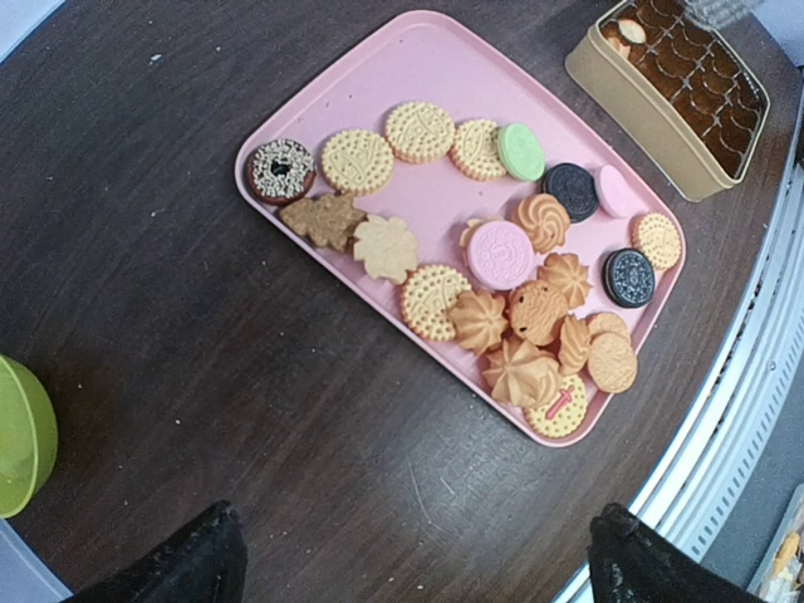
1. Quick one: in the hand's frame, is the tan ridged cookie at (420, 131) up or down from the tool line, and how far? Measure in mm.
Shift 89 millimeters up.
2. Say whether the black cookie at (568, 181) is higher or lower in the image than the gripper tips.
In the image, the black cookie at (568, 181) appears higher than the gripper tips.
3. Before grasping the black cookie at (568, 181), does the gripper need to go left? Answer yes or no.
no
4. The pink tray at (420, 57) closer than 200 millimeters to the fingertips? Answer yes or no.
no
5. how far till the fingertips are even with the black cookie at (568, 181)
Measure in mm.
Around 239 millimeters forward.
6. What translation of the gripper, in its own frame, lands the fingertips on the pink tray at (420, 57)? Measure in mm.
You'd move 2 millimeters right, 151 millimeters up and 283 millimeters forward.
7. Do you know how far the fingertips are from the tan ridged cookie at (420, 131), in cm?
Close to 25.2 centimeters.
